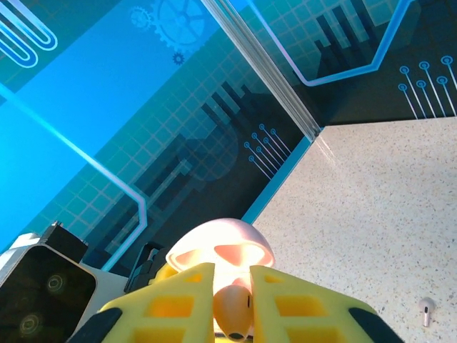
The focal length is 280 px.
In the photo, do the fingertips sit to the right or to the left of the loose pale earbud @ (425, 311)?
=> Left.
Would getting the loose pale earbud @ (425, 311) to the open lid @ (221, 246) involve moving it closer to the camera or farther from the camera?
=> Closer.
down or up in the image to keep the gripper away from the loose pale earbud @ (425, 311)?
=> Up.
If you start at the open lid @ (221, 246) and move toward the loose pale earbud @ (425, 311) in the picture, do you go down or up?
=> Down.
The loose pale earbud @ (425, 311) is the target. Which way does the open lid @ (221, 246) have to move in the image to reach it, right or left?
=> Right.
